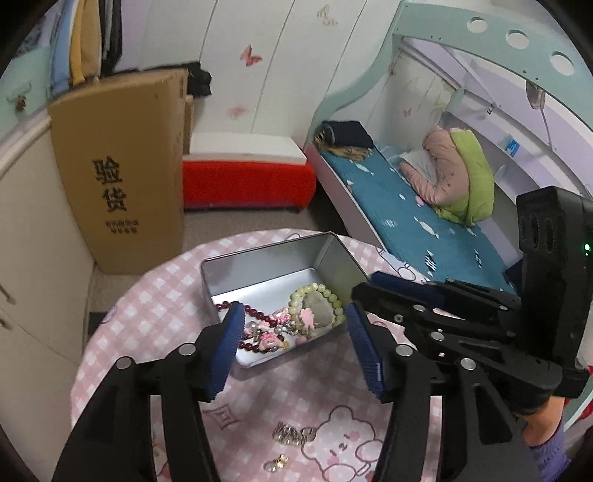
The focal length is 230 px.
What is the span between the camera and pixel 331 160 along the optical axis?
1248 millimetres

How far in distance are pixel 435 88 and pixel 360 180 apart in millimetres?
1225

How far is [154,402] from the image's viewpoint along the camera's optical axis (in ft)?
0.461

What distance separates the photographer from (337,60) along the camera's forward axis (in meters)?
1.046

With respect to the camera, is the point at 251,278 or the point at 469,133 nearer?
the point at 251,278

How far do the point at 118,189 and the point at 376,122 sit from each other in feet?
5.472

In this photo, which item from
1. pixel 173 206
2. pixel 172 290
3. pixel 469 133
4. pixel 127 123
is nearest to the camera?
pixel 172 290

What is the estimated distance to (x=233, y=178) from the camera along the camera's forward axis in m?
1.140

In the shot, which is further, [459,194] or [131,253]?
[459,194]

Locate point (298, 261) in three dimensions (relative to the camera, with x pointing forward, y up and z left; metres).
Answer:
(0.263, -0.014, 0.000)

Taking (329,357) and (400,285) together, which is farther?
(329,357)

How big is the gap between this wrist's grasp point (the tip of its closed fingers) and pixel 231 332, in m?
0.047

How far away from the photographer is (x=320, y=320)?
24.3cm

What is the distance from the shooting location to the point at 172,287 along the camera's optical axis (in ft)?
0.730

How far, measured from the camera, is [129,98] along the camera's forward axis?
384 millimetres

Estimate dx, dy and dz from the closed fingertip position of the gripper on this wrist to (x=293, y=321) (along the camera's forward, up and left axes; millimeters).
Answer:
(104, -42, 5)

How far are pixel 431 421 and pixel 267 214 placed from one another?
136.6 cm

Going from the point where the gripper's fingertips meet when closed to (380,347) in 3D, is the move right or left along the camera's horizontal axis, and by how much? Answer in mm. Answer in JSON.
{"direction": "right", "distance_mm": 34}

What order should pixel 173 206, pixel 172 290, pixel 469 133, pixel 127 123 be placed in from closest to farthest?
pixel 172 290, pixel 127 123, pixel 173 206, pixel 469 133

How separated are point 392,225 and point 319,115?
0.889 metres

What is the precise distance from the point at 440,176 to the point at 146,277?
60.23 inches

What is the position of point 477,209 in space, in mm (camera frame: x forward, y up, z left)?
(1126, 253, -1149)

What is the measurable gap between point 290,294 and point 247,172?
1.019 meters

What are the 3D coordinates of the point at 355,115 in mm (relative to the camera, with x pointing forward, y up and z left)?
(1390, 940, -407)

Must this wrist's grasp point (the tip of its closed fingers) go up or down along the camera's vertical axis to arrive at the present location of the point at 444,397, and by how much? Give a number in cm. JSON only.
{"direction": "down", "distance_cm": 2.6}

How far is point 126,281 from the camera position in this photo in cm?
86.8

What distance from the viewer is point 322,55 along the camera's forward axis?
100.3cm
